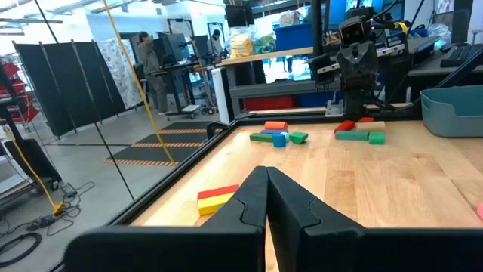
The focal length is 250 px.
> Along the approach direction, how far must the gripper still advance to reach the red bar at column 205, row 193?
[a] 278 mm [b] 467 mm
a
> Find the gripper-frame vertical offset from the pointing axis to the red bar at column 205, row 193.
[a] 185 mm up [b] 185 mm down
b
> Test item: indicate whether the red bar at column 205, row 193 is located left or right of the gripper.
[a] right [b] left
b
